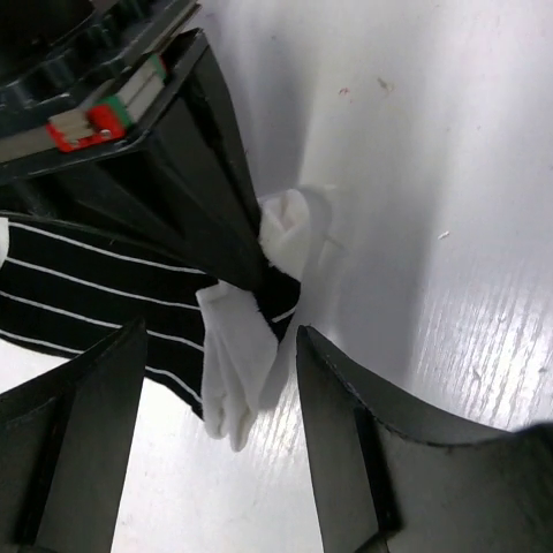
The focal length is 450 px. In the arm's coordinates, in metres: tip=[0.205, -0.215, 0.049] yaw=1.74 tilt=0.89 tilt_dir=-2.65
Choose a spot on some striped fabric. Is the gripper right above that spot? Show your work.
Striped fabric: pixel (67, 287)
Spot straight below the gripper: (247, 322)
Offset right in the picture ≈ -0.096 m
Offset up in the picture ≈ 0.010 m
Picture right, in the arm's axes = (cos(yaw), sin(yaw)) = (cos(1.74), sin(1.74)) = (-0.168, 0.986)
Picture up, in the arm's axes = (-sin(yaw), cos(yaw)) = (-0.986, -0.168)
Move = offset right × picture right + offset up × picture up = -0.096 × (-0.168, 0.986) + 0.010 × (-0.986, -0.168) = (0.006, -0.096) m
Target = tip + move = (0.205, -0.215) + (0.006, -0.096) = (0.211, -0.311) m
Length of the move = √(0.006² + (-0.096)²) = 0.096 m
Lined up (within 0.02 m)? 0.096 ≥ 0.02, so no
